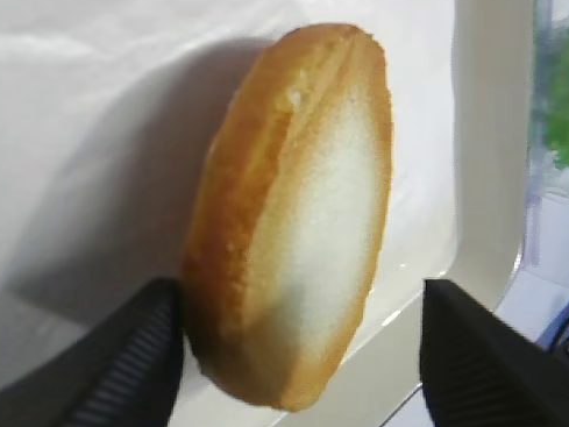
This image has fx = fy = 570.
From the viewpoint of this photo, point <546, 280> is 36 cm away.
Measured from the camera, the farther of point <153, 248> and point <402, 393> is point <402, 393>.
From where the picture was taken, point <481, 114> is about 22 cm away.
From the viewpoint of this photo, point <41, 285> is 13 cm away.
